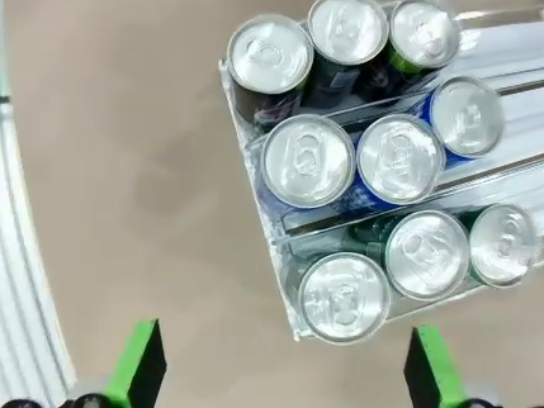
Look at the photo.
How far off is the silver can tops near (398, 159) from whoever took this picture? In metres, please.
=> Somewhere near 0.249 metres.
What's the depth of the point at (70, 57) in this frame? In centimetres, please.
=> 38.7 centimetres or so.
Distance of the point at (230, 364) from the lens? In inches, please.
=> Roughly 14.8 inches.
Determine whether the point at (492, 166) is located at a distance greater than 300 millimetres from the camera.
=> yes
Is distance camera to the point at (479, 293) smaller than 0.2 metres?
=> no
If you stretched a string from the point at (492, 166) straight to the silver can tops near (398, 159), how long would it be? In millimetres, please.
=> Looks like 197 millimetres.
